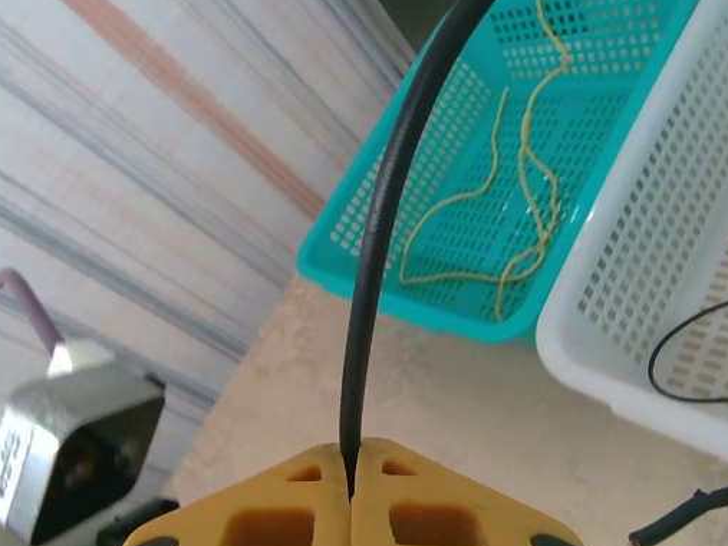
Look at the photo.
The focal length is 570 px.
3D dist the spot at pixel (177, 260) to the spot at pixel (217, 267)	5.5 centimetres
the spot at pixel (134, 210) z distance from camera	64.0 centimetres
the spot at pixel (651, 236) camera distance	38.7 centimetres
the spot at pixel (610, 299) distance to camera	37.1 centimetres
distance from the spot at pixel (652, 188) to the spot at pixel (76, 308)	57.4 centimetres
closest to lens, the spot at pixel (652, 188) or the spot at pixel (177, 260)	the spot at pixel (652, 188)
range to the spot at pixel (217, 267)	72.2 centimetres
